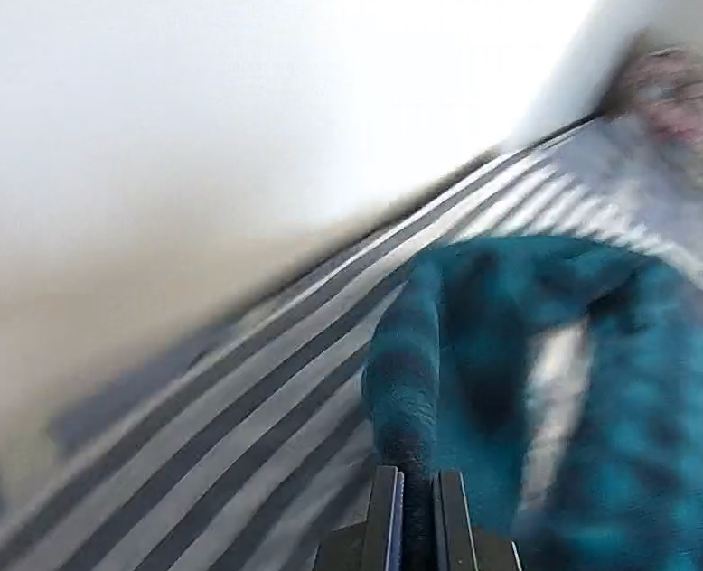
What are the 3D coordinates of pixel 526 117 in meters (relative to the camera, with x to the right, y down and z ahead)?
(0.223, -0.224, 0.682)

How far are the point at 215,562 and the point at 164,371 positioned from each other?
10.5cm

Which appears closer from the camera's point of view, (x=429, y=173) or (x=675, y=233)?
(x=429, y=173)

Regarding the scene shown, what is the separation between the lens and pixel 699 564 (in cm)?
25.7

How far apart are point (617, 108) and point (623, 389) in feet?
3.357

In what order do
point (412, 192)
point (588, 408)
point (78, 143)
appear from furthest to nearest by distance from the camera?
point (412, 192)
point (588, 408)
point (78, 143)

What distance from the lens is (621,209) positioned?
2.312 feet

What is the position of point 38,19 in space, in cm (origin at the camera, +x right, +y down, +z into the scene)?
(-9.1, -7.8, 12.8)

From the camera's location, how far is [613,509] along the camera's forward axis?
0.905 feet

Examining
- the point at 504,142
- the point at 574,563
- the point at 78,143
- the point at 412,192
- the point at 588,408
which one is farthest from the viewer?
the point at 504,142

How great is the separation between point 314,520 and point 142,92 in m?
0.187

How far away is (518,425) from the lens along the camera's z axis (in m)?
0.294

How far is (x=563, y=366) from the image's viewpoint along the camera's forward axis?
0.369 m

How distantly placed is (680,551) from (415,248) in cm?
28.5

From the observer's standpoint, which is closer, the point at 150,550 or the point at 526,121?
the point at 150,550

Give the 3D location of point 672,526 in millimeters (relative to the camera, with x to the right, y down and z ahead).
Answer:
(196, 145, 276)

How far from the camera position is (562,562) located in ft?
0.790

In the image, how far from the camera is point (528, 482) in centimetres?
28.0

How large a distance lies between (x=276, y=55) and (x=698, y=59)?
1164 millimetres

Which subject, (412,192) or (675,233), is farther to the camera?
(675,233)

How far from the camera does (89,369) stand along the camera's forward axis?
0.801 ft

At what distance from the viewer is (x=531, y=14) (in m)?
0.461

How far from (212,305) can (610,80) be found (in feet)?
3.688
